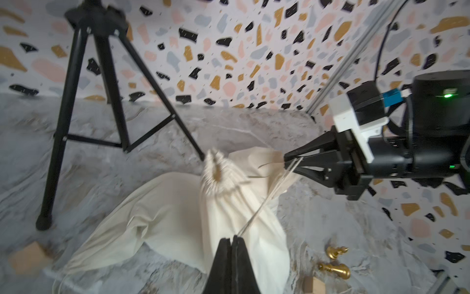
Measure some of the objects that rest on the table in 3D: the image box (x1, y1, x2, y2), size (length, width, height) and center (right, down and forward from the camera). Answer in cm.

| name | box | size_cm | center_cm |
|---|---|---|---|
| gold chess piece | [318, 263, 350, 280] | [7.1, 2.2, 2.6] | [23.6, 27.3, 39.0] |
| gold chess piece | [326, 246, 348, 260] | [2.2, 2.1, 4.5] | [25.2, 24.8, 40.7] |

